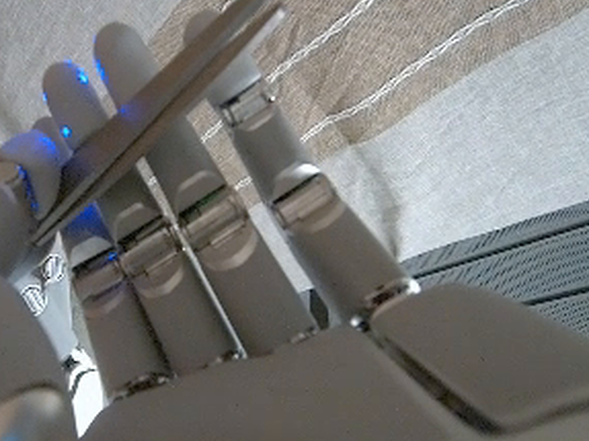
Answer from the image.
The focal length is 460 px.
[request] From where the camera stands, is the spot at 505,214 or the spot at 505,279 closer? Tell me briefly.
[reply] I'd say the spot at 505,214.
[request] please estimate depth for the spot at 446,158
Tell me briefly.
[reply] The depth is 0.776 m.
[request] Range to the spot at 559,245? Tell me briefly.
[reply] Estimated at 1.654 m.
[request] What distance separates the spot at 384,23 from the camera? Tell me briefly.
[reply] Depth: 0.631 m.
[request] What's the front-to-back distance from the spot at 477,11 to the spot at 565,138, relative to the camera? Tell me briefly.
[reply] By about 0.126 m.
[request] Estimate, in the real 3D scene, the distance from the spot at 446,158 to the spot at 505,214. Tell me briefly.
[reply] Straight line: 0.152 m.
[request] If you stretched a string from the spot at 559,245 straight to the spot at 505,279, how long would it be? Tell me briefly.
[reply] Close to 0.162 m.
